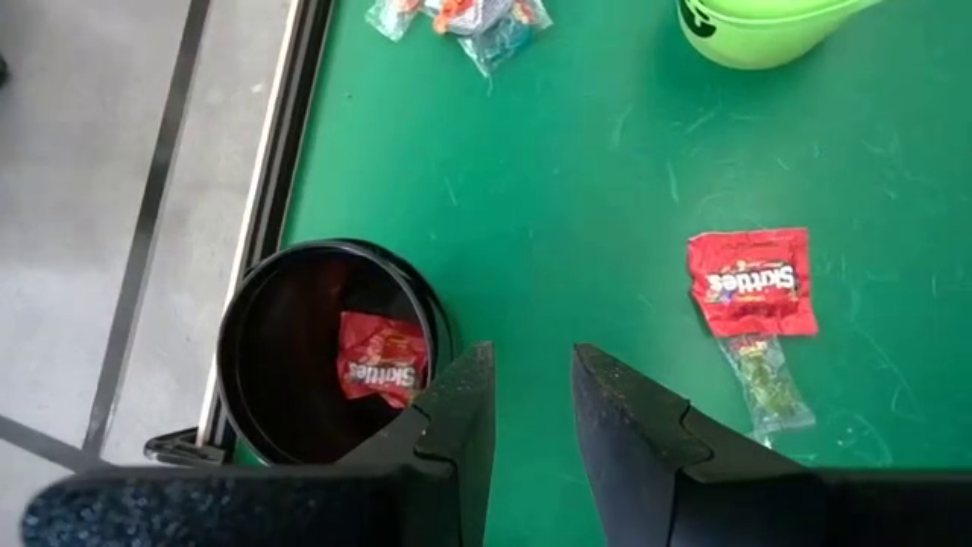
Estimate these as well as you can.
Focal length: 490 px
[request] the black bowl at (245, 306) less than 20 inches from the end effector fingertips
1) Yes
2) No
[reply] 1) Yes
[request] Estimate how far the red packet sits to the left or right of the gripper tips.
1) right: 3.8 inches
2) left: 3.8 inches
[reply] 2) left: 3.8 inches
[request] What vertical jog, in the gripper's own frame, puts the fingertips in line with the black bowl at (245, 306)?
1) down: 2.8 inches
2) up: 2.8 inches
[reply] 1) down: 2.8 inches
